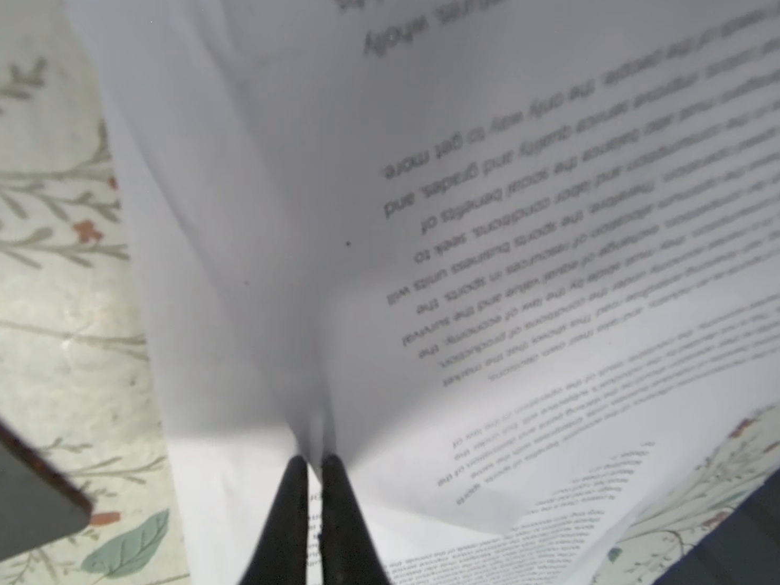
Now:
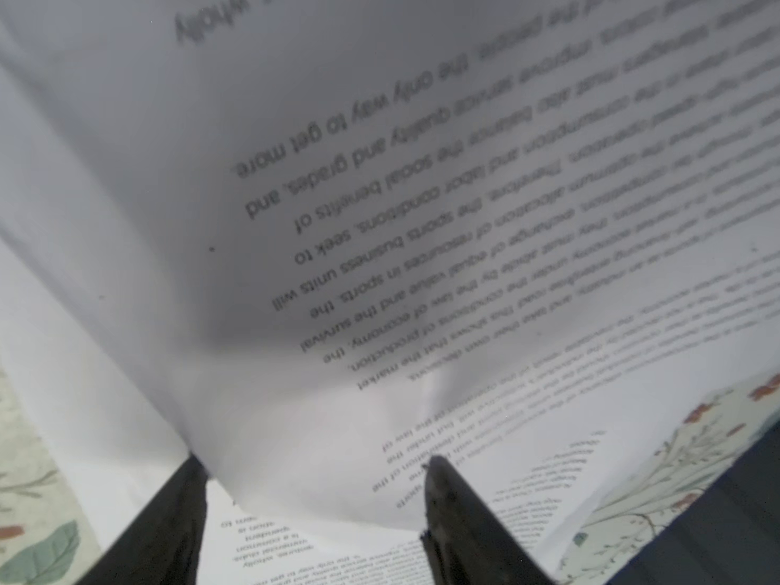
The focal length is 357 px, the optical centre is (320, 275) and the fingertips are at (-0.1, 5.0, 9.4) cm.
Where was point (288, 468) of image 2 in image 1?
[368, 464]
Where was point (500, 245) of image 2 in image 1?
[591, 255]
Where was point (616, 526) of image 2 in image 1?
[649, 542]
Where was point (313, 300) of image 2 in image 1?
[421, 297]
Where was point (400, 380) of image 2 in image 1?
[480, 380]
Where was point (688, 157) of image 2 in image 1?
[763, 182]
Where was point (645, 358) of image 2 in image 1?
[696, 373]
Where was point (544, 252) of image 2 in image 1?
[626, 264]
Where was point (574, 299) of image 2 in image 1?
[645, 311]
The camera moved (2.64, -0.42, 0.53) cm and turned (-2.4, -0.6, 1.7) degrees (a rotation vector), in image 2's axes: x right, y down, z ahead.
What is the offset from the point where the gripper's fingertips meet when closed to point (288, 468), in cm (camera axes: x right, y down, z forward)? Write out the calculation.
Same point in image 1: (368, 464)
Lens distortion: small
Without the rotation = (368, 464) rotated by (2.4, 0.6, -1.7) degrees = (376, 444)
Disparity in x = 376 − 288 = 88 px
Pixels from centre = 376 − 320 = 56 px
Depth = (focal length × move right − pixels from centre × move ahead) ÷ disparity = (357 × 2.64 − 56 × 0.53) ÷ 88 = (942.48 − 29.68) ÷ 88 = 912.8 ÷ 88 = 10.4 cm
Right of the camera ≈ -0.9 cm
Down from the camera ≈ 5.3 cm
Offset = (right, down, depth) − fingertips = (-0.9, 5.3, 10.4) − (-0.1, 5.0, 9.4) = (-0.8, 0.3, 1.0) cm
Would closing now pinch that exact spot? maybe
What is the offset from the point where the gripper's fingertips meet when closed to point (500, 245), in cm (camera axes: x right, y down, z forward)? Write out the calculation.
Same point in image 1: (591, 255)
Lens distortion: small
Without the rotation = (591, 255) rotated by (2.4, 0.6, -1.7) degrees = (597, 232)
Disparity in x = 597 − 500 = 97 px
Pixels from centre = 597 − 320 = 277 px
Depth = (focal length × move right − pixels from centre × move ahead) ÷ disparity = (357 × 2.64 − 277 × 0.53) ÷ 97 = (942.48 − 146.81) ÷ 97 = 795.67 ÷ 97 = 8.2 cm
Right of the camera = (x − centre x) × depth ÷ focal length = (500 − 320) × 8.2 ÷ 357 = 4.1 cm
Down from the camera = (y − centre y) × depth ÷ focal length = (245 − 275) × 8.2 ÷ 357 = -0.7 cm
Offset = (right, down, depth) − fingertips = (4.1, -0.7, 8.2) − (-0.1, 5.0, 9.4) = (4.2, -5.7, -1.2) cm
Would closing now pinch that exact spot? no
